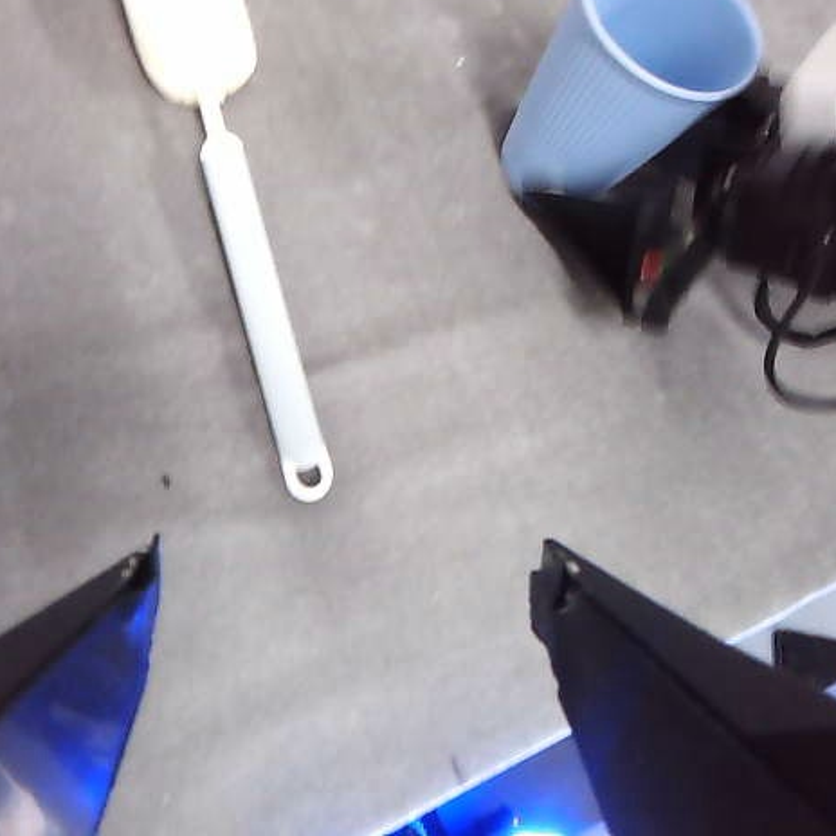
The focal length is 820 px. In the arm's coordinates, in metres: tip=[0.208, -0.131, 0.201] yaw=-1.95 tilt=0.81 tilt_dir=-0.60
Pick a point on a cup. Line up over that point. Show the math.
Cup: pixel (651, 47)
Going straight down, the gripper lands at: (231, 688)
Offset right in the picture ≈ 0.173 m
Offset up in the picture ≈ 0.282 m
Picture right, in the arm's axes = (cos(yaw), sin(yaw)) = (cos(-1.95), sin(-1.95)) = (-0.370, -0.929)
Picture up, in the arm's axes = (-sin(yaw), cos(yaw)) = (0.929, -0.370)
Move = offset right × picture right + offset up × picture up = 0.173 × (-0.370, -0.929) + 0.282 × (0.929, -0.370) = (0.198, -0.265) m
Goal = tip + move = (0.208, -0.131) + (0.198, -0.265) = (0.406, -0.396) m
Length of the move = √(0.198² + (-0.265)²) = 0.331 m
Lined up before the move (within 0.02 m)? 0.331 ≥ 0.02, so no
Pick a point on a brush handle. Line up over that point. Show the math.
Brush handle: pixel (307, 467)
Going straight down, the gripper lands at: (231, 688)
Offset right in the picture ≈ 0.026 m
Offset up in the picture ≈ 0.087 m
Picture right, in the arm's axes = (cos(yaw), sin(yaw)) = (cos(-1.95), sin(-1.95)) = (-0.370, -0.929)
Picture up, in the arm's axes = (-sin(yaw), cos(yaw)) = (0.929, -0.370)
Move = offset right × picture right + offset up × picture up = 0.026 × (-0.370, -0.929) + 0.087 × (0.929, -0.370) = (0.071, -0.056) m
Goal = tip + move = (0.208, -0.131) + (0.071, -0.056) = (0.279, -0.187) m
Length of the move = √(0.071² + (-0.056)²) = 0.090 m
Lined up before the move (within 0.02 m)? 0.090 ≥ 0.02, so no
